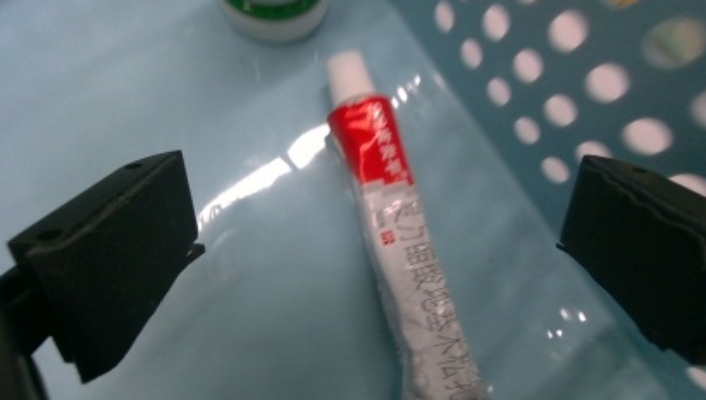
Query: For this image, is the camera closer to the point at 267,280 or not, when compared with the point at 157,202? Answer yes or no.
Result: No.
Query: Of the green-lidded white jar at pixel 272,11 and the point at 663,192, which has the smaller depth?
Result: point at 663,192
Query: Check whether the point at 651,323 lies at a greater depth than the point at 259,173. Answer yes or no.
Result: No.
Query: Which is closer to the camera if you compare the point at 672,218 and the basket floor at pixel 117,88?
Result: point at 672,218
